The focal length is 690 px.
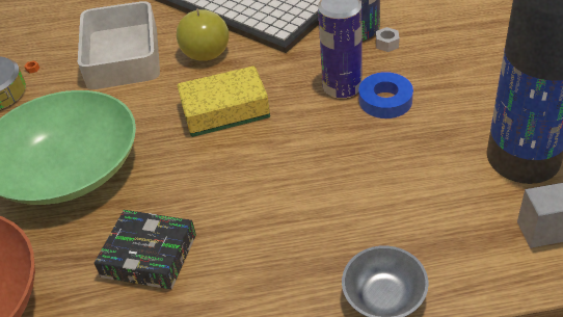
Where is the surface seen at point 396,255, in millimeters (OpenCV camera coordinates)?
(117, 98, 697)

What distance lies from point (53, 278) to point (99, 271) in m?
0.052

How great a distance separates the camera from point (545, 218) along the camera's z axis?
2.216 ft

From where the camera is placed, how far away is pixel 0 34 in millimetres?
1060

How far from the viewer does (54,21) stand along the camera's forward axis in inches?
42.31

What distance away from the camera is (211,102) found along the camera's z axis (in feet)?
2.818

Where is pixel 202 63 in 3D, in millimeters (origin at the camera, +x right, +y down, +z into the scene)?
(-110, -133, 974)

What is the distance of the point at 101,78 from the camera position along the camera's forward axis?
942 mm

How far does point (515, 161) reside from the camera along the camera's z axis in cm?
75.3

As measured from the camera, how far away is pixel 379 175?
2.627 feet

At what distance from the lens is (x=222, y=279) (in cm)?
72.3

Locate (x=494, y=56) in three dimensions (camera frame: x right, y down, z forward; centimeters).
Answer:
(29.8, -14.2, 93.3)

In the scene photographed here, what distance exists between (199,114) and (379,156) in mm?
224

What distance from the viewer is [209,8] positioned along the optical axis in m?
1.038
